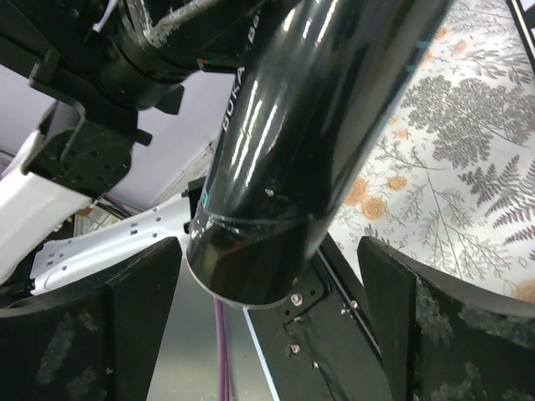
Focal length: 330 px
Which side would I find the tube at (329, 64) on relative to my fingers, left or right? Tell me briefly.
The tube at (329, 64) lies to the gripper's right.
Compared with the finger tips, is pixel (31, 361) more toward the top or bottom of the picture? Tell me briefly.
Pixel (31, 361) is nearer the bottom of the picture than the finger tips.
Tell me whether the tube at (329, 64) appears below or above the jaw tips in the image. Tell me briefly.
The tube at (329, 64) appears above the jaw tips in the image.
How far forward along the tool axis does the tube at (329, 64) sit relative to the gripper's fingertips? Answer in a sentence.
Ignoring sideways offset, the tube at (329, 64) is ahead of the fingertips along the gripper's axis by 1.7 cm.
